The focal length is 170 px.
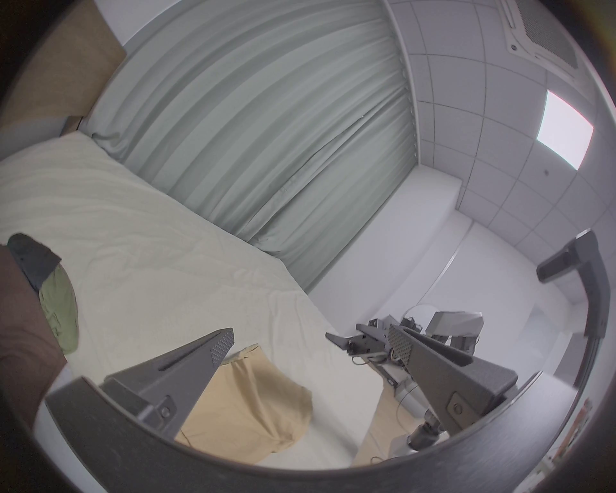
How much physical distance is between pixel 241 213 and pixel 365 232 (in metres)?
1.68

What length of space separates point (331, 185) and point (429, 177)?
181.1 centimetres

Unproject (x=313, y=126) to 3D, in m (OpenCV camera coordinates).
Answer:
(0.047, -0.948, 1.141)

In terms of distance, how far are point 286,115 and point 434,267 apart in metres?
2.80

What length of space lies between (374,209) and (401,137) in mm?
1036

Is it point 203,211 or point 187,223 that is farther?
point 203,211

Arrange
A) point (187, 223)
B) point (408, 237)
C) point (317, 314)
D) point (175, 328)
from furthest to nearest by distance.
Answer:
1. point (408, 237)
2. point (317, 314)
3. point (187, 223)
4. point (175, 328)

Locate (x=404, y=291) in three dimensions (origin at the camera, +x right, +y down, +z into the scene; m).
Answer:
(1.511, 0.698, 2.338)

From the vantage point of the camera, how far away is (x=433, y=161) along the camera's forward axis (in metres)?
2.04

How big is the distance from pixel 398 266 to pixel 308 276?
3.830ft

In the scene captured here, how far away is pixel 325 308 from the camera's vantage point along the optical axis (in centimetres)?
215.0

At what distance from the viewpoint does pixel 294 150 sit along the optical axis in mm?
1184

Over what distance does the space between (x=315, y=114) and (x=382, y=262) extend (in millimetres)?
1801

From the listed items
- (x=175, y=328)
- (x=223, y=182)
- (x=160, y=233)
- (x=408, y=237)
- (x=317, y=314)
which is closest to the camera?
(x=175, y=328)

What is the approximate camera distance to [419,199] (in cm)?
207.4

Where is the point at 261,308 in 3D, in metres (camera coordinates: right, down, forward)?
(-0.213, 0.283, 0.724)

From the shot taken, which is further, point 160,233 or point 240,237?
point 240,237

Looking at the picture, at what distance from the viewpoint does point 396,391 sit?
1652mm

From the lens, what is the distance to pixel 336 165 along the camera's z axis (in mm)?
1454

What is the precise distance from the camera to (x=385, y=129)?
1498 millimetres

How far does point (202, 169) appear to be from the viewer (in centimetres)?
90.7

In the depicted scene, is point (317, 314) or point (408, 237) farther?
point (408, 237)

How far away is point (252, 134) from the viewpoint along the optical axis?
3.096ft
